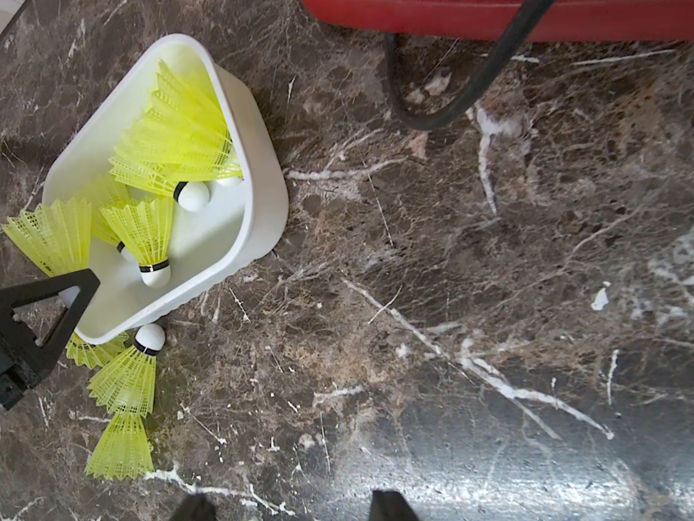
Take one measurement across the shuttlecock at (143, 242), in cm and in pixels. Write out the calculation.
Real size ≈ 7.2 cm
Edge pixels: (136, 203), (152, 286)
Apparent size = √((152 - 136)² + (286 - 203)²) = 85 px
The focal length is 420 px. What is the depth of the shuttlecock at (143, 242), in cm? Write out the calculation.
Depth = focal length · real size / apparent size = 420 · 7.2 / 85 = 35.6 cm
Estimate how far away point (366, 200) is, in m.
0.288
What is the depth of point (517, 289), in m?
0.241
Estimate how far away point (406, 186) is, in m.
0.272
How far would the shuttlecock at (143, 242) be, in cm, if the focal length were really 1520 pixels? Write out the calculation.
Depth = focal length · real size / apparent size = 1520 · 7.2 / 85 = 128.8 cm
